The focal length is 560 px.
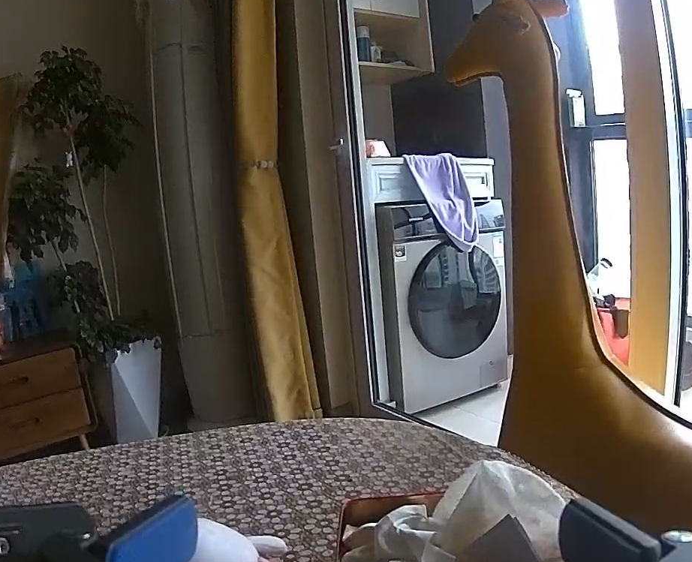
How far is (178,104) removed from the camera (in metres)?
1.765

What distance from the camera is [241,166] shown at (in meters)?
1.744

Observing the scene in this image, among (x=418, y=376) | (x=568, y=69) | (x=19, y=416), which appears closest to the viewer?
(x=19, y=416)

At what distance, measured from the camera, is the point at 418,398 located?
6.592 ft

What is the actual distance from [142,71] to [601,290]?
2209 millimetres

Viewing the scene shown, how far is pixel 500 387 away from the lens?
88.70 inches

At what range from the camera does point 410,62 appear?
2427 mm

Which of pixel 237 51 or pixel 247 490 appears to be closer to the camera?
pixel 247 490

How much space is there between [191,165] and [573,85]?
6.078 feet

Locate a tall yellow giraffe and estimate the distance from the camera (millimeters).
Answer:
[552, 281], 871 millimeters

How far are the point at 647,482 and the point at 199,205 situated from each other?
1557mm

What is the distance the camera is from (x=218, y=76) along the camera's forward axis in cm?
179.2

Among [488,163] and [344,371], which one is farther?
[488,163]

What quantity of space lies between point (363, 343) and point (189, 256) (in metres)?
0.657

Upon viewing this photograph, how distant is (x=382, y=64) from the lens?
2266 mm

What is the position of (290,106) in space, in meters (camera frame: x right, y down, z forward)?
(-0.184, -0.570, 1.750)

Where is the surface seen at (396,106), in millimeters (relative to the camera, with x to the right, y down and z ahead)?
(230, -845, 2590)

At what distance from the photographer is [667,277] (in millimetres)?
896
